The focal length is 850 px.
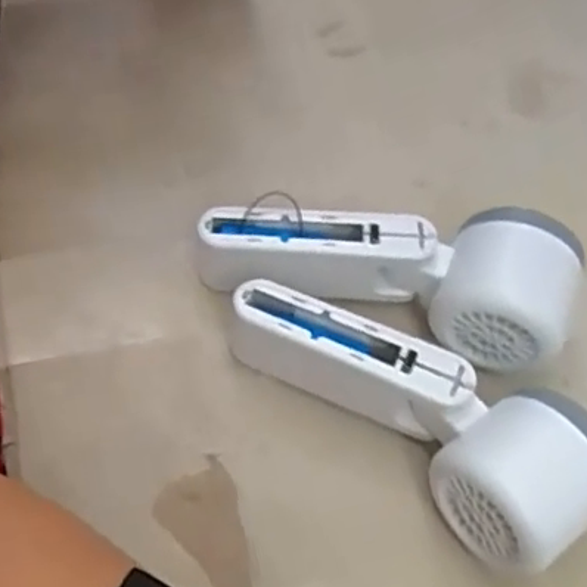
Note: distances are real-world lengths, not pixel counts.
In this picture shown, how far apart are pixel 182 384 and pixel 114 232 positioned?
8.6 cm

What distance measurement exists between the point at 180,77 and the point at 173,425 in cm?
19.7

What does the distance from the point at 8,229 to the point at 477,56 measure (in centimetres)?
27.6

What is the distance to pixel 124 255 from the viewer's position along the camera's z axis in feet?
1.323

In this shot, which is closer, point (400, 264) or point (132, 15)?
point (400, 264)

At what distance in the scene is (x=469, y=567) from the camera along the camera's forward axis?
346mm

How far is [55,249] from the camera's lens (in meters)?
0.400

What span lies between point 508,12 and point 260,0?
14.6cm

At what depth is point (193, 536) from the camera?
1.125ft

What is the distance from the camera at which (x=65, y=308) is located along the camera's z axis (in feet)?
1.267

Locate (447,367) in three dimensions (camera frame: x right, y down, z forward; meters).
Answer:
(0.063, 0.030, 0.345)

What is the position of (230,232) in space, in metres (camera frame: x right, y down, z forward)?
(-0.027, -0.027, 0.373)

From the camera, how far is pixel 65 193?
0.416 m

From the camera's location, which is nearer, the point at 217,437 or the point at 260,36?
the point at 217,437

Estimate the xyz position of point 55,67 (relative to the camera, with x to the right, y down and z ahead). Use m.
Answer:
(-0.127, -0.121, 0.459)

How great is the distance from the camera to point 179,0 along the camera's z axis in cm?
49.5

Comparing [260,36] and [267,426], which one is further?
[260,36]

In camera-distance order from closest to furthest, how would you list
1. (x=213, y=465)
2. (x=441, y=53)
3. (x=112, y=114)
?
1. (x=213, y=465)
2. (x=112, y=114)
3. (x=441, y=53)

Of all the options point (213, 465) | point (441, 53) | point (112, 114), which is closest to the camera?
point (213, 465)

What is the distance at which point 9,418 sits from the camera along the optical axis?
36.0 cm

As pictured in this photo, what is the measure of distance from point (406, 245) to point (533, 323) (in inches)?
2.47

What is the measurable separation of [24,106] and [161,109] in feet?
0.230

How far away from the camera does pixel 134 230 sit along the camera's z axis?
1.343 feet
